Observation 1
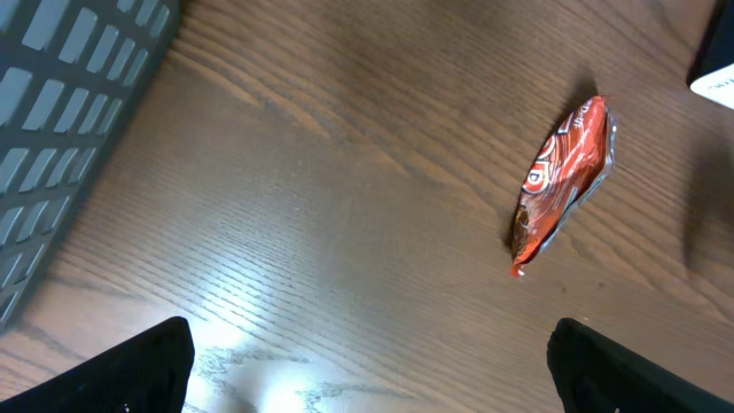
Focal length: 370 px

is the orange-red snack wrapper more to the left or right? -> Right.
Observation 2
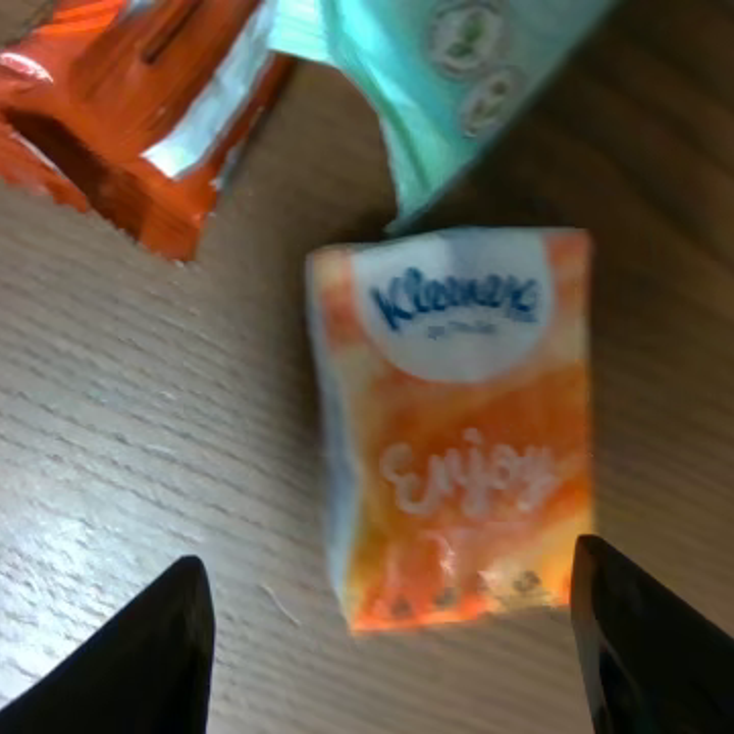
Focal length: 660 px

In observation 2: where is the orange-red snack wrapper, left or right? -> Left.
